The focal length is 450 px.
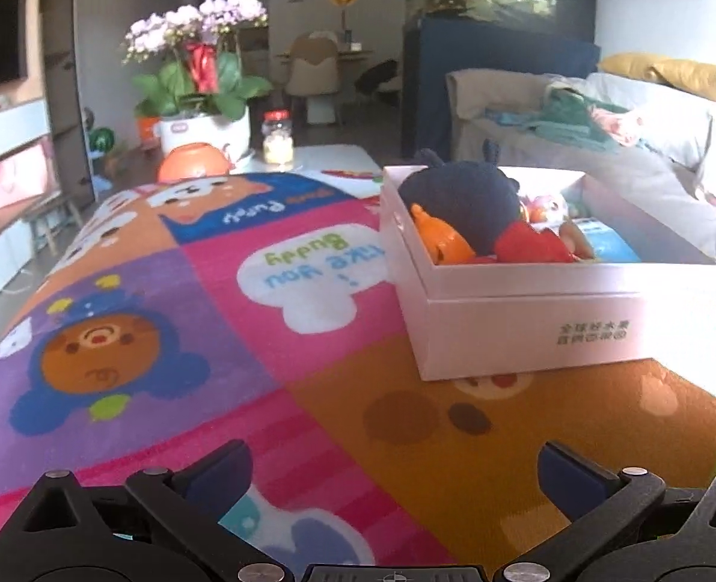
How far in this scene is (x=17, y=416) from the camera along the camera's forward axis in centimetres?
19.6

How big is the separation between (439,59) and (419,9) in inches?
18.05

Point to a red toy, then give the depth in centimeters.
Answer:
(533, 245), 22.1 centimeters

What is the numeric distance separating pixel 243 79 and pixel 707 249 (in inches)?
46.03

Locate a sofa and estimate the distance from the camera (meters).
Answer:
(662, 137), 1.318 meters

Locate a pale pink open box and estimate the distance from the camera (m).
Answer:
(530, 317), 0.219 m

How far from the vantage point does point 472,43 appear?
5.989 feet

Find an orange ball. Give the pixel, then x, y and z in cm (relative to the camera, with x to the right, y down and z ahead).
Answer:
[193,161], at (-32.4, -25.9, 82.1)

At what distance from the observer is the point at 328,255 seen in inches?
14.72

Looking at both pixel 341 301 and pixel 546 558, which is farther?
pixel 341 301

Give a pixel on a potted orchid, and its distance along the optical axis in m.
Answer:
(199, 77), 1.027 m

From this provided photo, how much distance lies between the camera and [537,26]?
199.0 centimetres

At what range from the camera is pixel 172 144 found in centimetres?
106.3

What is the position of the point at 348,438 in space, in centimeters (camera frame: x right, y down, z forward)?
(-0.5, 6.9, 20.4)

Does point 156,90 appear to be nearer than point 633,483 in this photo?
No

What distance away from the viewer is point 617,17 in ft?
5.447

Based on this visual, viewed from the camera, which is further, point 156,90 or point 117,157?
point 117,157

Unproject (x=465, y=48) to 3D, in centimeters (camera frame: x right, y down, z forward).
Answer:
(47.1, -114.4, 183.8)

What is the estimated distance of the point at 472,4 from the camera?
200.5 cm

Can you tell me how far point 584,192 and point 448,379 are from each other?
0.256m

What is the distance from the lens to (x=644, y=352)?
0.782ft

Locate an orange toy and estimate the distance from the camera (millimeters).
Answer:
(440, 239), 256 millimeters

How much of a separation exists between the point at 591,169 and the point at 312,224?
36.71 inches
